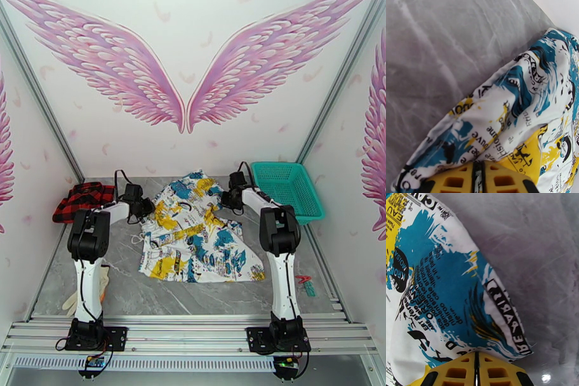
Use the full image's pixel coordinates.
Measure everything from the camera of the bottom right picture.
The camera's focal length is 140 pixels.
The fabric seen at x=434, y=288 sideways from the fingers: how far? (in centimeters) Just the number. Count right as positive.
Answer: -3
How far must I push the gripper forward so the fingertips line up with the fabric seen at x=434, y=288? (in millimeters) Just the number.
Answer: 20
